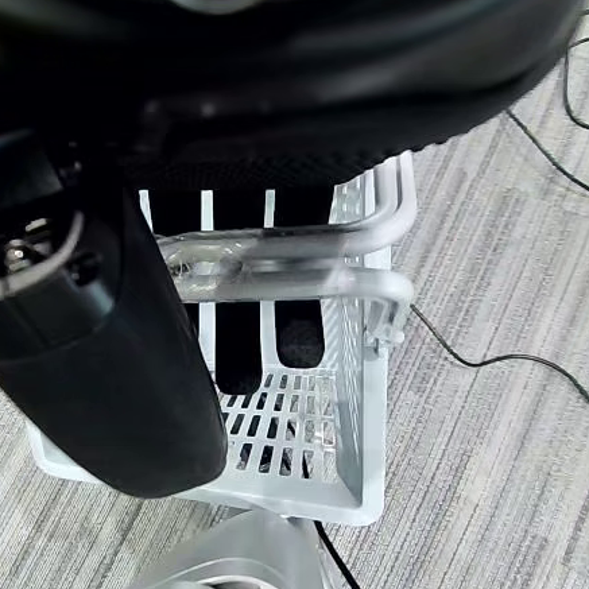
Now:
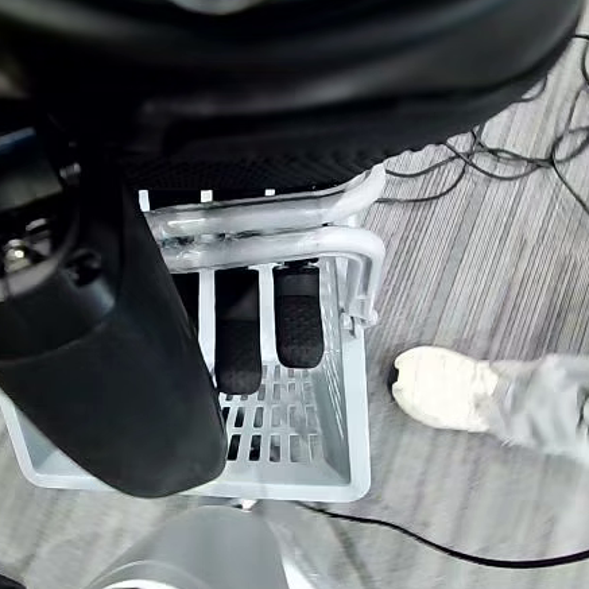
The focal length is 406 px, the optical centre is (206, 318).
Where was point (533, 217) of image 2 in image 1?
[470, 150]
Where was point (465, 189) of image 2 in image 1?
hidden
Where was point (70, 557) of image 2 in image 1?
[10, 447]
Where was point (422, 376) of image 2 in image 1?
hidden
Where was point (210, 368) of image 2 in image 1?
on the gripper
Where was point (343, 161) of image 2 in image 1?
on the gripper
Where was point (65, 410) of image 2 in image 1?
on the gripper
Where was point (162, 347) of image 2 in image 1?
on the gripper
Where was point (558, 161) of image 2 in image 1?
hidden
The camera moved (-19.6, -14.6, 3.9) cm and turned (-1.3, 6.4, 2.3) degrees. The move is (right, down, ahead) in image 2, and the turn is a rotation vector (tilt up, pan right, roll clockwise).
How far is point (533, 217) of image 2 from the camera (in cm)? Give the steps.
In image 1: (470, 150)
Lens distortion: small
With the camera's turn undone = (470, 150) rotated by (1.3, -6.4, -2.3) degrees = (405, 141)
Parallax in x = 405 − 533 = -128 px
Pixels from centre = 405 − 206 = 199 px
Depth = (focal length × move right − pixels from centre × move ahead) / parallax = (406 × (-19.6) − 199 × 3.9) / (-128) = (-7957.6 − 776.1) / (-128) = -8733.7 / (-128) = 68.2 cm
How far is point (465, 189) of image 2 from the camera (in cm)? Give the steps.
In image 1: hidden, so can't triangulate
Depth by eye ≈ 69.4 cm
